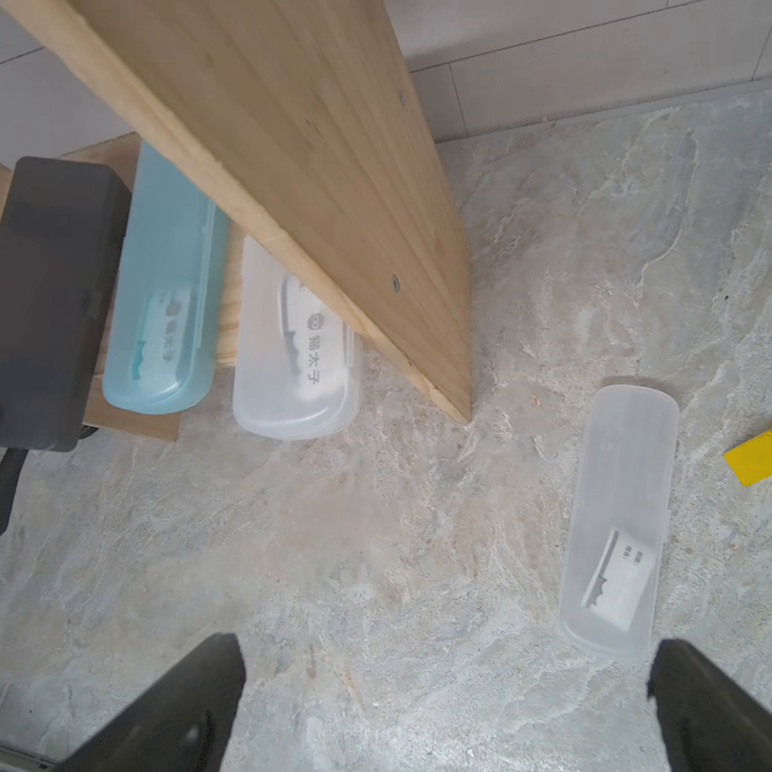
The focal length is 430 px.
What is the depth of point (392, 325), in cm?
25.5
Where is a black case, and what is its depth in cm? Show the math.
Pixel: (49, 280)
Edge pixels: (6, 447), (75, 162)
Span in pixels = √((75 − 6)² + (447 − 162)²) = 293 px
True span ≈ 19.7 cm
Distance from the camera = focal length × true span / span in pixels = 430 × 19.7 / 293 = 28.9 cm
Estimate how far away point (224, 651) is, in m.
0.085
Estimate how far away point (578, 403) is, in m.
0.422
